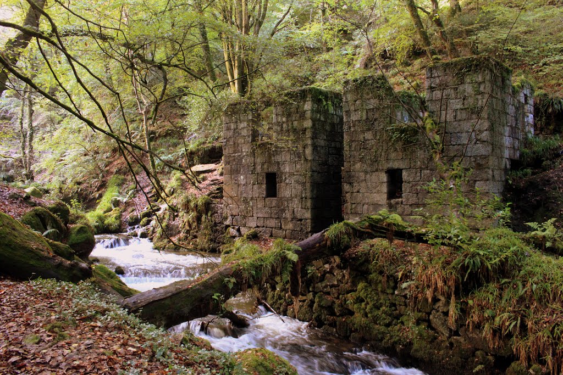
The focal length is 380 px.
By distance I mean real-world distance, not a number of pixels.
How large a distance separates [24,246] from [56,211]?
410 centimetres

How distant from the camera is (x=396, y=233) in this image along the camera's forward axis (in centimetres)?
587

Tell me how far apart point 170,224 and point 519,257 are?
9.62m

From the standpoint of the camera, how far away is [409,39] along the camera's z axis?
36.9 feet

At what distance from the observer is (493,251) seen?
4.82m

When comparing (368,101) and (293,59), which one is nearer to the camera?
(368,101)

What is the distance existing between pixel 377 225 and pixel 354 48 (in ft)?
37.7

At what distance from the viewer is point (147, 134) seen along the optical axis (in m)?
4.35

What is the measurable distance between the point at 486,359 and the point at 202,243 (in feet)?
25.1

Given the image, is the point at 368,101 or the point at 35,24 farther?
the point at 368,101

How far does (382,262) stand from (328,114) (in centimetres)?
430

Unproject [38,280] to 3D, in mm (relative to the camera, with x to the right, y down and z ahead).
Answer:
(-2943, 1133, 4570)

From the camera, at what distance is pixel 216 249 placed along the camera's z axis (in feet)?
33.8

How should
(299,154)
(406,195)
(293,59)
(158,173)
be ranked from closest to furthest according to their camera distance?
(406,195)
(299,154)
(293,59)
(158,173)

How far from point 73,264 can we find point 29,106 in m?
13.4

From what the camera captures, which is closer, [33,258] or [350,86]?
[33,258]

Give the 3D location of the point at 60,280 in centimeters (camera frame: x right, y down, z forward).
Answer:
(-280, 118, 478)

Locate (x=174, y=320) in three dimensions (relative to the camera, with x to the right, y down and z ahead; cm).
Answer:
(-131, 162, 458)

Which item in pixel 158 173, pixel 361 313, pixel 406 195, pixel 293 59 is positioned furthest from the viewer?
pixel 158 173

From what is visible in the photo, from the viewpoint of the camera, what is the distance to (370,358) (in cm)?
553

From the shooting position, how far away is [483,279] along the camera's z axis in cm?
484

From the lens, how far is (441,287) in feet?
16.6

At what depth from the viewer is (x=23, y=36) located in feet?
14.3
